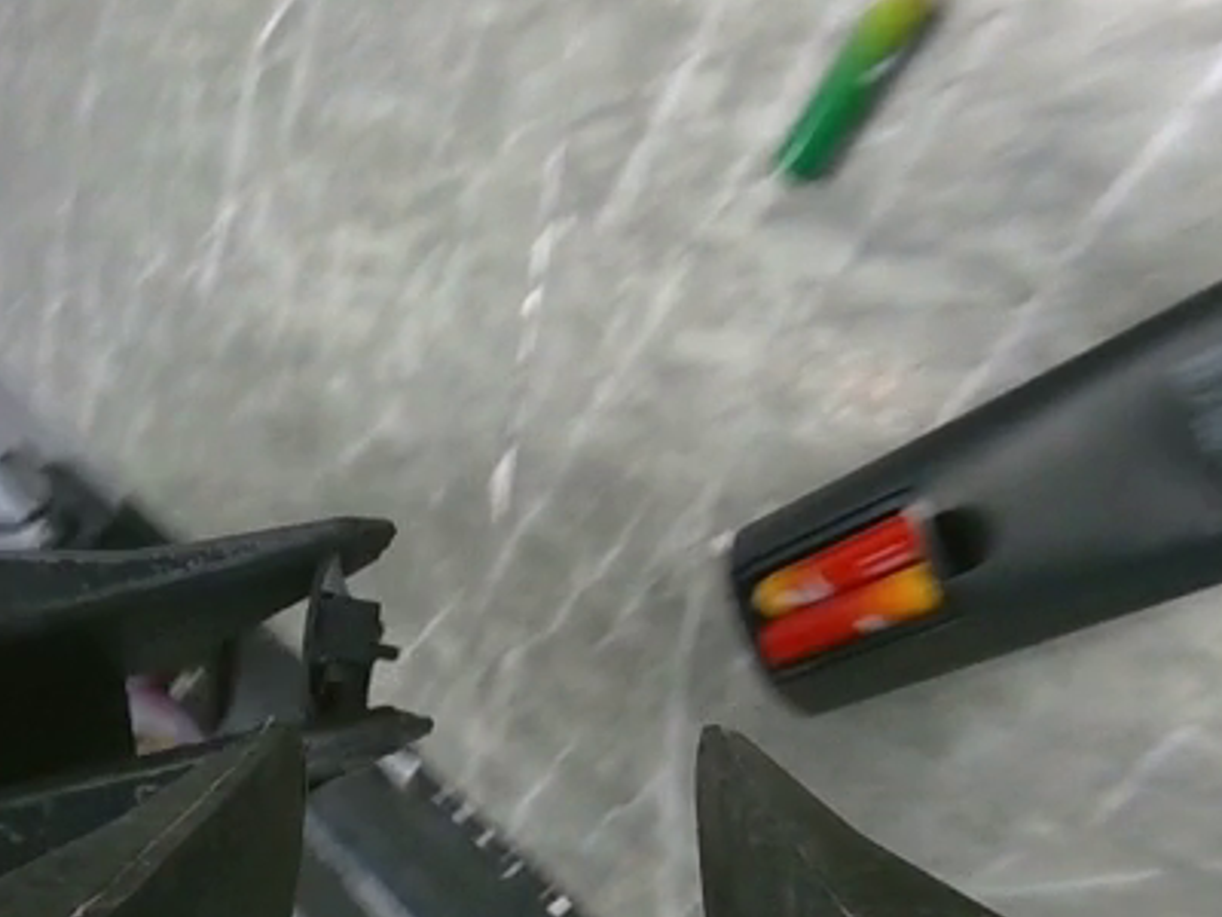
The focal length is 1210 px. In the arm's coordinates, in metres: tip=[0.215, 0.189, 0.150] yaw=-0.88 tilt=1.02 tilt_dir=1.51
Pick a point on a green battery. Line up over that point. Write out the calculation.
Green battery: pixel (887, 35)
Where the gripper would land: (1009, 596)
Gap right in the picture ≈ -0.041 m
Gap up in the picture ≈ 0.104 m
Picture right, in the arm's axes = (cos(yaw), sin(yaw)) = (cos(-0.88), sin(-0.88)) = (0.637, -0.771)
Picture up, in the arm's axes = (-sin(yaw), cos(yaw)) = (0.771, 0.637)
Move = gap right × picture right + gap up × picture up = -0.041 × (0.637, -0.771) + 0.104 × (0.771, 0.637) = (0.054, 0.098) m
New position = tip + move = (0.215, 0.189) + (0.054, 0.098) = (0.269, 0.287) m
Distance to move = √(0.054² + 0.098²) = 0.112 m
Lined up before the move (within 0.02 m)? 0.112 ≥ 0.02, so no
